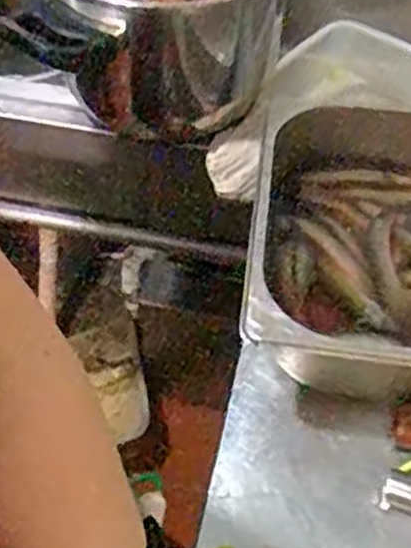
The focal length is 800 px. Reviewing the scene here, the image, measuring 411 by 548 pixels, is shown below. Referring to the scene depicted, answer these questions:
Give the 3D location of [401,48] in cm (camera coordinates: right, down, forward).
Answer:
(28.7, -33.2, 115.5)

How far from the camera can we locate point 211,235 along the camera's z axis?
0.830 metres

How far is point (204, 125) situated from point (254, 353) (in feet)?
0.773

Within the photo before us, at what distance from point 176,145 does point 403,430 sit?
0.344 metres

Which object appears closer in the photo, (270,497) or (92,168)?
(270,497)

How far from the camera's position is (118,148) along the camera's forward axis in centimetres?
80.1

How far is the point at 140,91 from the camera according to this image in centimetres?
76.8

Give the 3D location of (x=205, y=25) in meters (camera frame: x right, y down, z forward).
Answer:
(0.000, -0.227, 0.710)

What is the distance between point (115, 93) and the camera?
0.779 meters

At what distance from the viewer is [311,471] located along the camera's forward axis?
60.1 centimetres

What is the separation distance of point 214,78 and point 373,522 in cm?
40.3

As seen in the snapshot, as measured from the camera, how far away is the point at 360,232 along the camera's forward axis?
67.8cm

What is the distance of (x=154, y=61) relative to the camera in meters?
0.747

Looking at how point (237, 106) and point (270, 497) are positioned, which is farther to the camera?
point (237, 106)

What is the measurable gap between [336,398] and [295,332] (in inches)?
4.26

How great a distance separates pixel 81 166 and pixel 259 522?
1.413 ft

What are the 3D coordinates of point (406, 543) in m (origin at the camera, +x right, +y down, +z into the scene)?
(0.137, 0.184, 0.570)

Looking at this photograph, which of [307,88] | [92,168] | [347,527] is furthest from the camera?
[307,88]

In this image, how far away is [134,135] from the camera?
2.585 feet

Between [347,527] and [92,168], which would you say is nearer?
[347,527]

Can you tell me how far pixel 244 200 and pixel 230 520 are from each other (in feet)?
1.004

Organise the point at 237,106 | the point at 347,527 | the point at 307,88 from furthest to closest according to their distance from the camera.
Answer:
the point at 307,88 → the point at 237,106 → the point at 347,527

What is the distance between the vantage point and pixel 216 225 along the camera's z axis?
81.4cm
